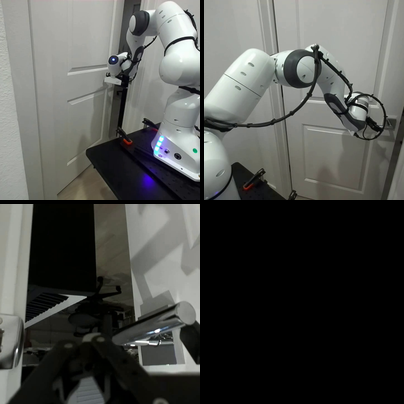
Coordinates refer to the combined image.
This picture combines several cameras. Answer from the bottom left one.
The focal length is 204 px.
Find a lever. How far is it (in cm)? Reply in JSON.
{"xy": [155, 323], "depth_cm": 17.3}
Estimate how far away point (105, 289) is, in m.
3.480
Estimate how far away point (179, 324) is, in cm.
15.2
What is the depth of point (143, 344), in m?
0.236
